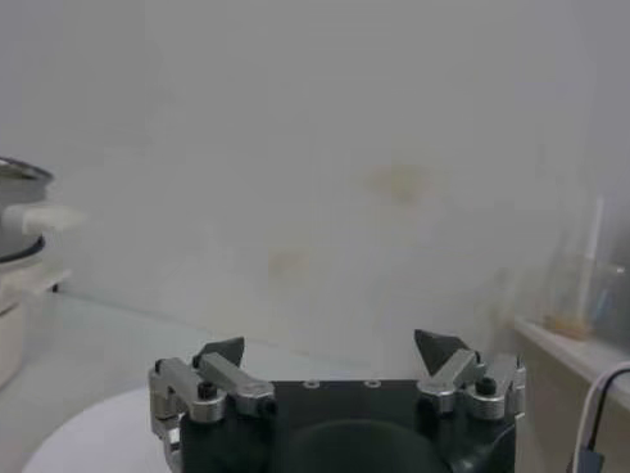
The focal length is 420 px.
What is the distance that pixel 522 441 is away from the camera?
75.0 cm

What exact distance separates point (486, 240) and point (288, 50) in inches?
17.66

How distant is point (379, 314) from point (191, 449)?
614 millimetres

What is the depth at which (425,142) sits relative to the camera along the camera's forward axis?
0.69 meters

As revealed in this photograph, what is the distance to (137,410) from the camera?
0.42m

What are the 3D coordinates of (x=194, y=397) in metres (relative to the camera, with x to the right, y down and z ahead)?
(-0.042, 0.056, 0.145)

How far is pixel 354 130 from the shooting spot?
684mm

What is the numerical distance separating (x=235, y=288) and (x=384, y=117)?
1.219 ft

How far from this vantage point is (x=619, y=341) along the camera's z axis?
0.72 meters

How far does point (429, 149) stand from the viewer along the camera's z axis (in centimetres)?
69.0

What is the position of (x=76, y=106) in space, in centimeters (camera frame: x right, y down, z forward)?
(-39.2, -21.4, 69.0)

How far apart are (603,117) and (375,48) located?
390mm

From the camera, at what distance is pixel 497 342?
73.6 cm

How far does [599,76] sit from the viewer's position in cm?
68.0

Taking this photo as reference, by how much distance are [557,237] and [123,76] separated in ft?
2.52

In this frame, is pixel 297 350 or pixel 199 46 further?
pixel 297 350

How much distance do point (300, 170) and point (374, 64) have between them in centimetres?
20.1

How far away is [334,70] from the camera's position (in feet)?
2.21

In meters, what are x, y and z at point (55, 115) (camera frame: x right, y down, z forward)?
(-0.427, -0.199, 0.691)
